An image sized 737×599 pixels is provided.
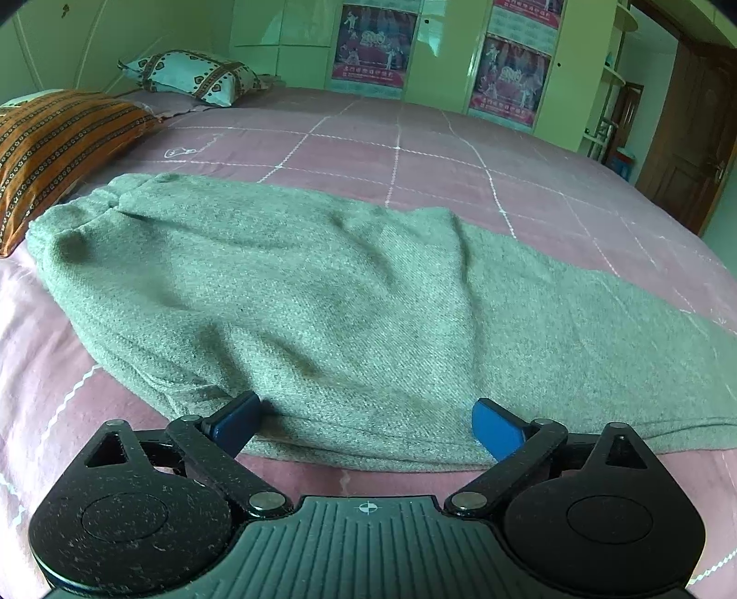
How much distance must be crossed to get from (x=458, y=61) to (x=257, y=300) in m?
1.891

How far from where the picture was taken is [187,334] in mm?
155

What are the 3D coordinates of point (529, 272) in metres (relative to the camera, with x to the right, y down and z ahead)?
(0.150, -0.045, 0.295)

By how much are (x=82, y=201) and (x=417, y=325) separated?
0.289 metres

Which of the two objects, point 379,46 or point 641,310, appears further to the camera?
point 379,46

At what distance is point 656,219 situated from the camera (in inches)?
26.41

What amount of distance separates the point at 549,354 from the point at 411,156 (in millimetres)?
424

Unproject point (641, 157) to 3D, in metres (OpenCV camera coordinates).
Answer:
(3.854, -2.305, 3.309)

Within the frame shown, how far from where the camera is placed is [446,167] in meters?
0.513

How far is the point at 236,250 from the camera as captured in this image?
0.770 ft

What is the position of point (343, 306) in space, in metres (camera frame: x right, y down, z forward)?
(-0.016, -0.009, 0.221)

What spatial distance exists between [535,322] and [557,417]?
8.8cm

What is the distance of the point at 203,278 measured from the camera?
8.19 inches

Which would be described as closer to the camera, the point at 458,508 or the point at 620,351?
the point at 458,508

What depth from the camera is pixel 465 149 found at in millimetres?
631

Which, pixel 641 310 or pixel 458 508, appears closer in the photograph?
pixel 458 508

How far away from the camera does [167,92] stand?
2.118 feet

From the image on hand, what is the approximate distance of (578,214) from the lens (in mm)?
485

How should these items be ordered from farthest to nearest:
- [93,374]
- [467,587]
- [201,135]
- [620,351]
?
[201,135] → [620,351] → [93,374] → [467,587]

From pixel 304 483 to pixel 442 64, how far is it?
6.461 feet

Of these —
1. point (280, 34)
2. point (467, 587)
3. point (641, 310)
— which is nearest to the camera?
point (467, 587)

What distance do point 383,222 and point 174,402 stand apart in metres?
0.223

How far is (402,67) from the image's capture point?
4.807ft
